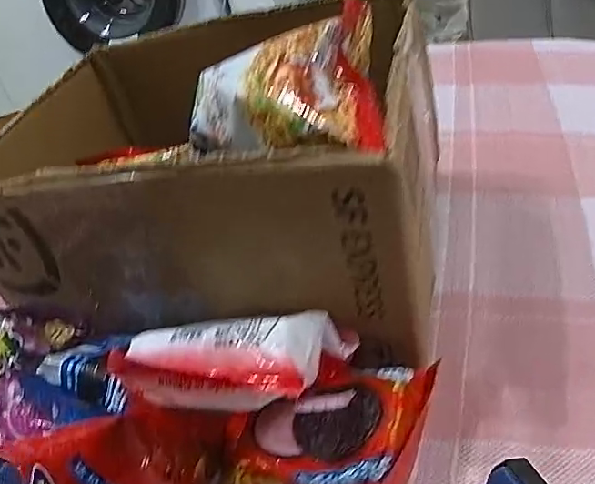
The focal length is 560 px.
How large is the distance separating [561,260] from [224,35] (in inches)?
9.37

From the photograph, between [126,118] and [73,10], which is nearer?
[126,118]

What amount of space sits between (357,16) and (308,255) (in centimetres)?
10.2

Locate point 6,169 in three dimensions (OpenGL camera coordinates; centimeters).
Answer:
(-16.2, 4.5, -28.6)

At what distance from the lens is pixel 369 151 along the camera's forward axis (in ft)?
0.55

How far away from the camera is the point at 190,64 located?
13.86 inches

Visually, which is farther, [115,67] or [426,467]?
[115,67]

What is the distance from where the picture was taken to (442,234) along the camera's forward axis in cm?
31.7

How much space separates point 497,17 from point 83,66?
1249 millimetres

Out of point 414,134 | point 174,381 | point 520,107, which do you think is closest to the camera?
point 174,381

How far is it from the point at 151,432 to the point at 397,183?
10.9 centimetres

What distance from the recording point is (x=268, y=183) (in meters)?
0.18

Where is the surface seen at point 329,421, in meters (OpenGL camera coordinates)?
(0.012, -0.063, -0.191)

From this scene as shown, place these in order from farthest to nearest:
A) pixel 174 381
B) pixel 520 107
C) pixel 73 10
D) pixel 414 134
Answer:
pixel 73 10 > pixel 520 107 > pixel 414 134 > pixel 174 381

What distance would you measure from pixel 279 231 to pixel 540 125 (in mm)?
286

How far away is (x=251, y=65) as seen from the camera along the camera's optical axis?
203 mm

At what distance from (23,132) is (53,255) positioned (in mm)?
109

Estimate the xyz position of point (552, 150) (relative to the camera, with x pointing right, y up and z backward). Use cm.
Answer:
(17.7, 6.7, -35.9)

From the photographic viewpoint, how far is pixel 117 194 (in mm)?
200

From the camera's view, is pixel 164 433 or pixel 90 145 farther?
pixel 90 145

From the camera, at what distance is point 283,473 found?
18.2cm

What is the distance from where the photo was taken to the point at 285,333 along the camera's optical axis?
6.82 inches

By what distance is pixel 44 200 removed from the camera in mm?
215
